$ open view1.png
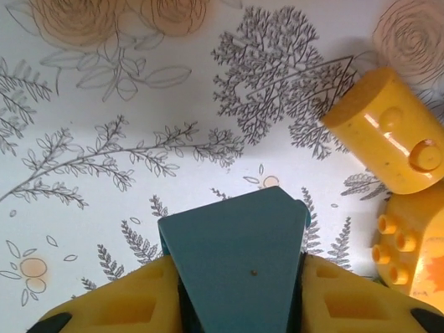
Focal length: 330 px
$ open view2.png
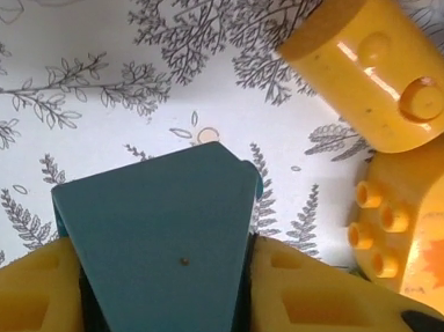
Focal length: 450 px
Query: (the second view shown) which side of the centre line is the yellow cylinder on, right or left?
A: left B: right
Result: B
